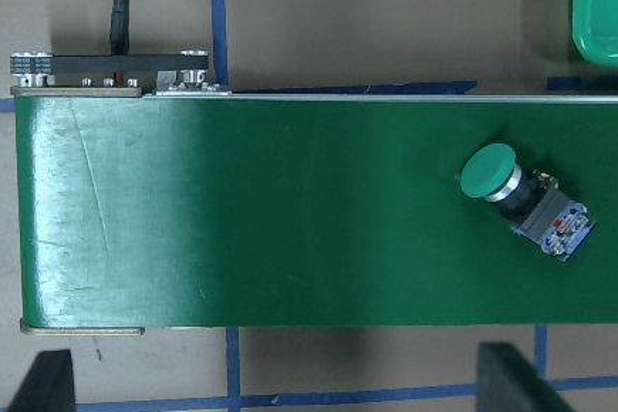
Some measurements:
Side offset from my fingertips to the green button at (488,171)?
Right: 6.0 inches
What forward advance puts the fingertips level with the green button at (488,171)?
Approx. 9.9 inches
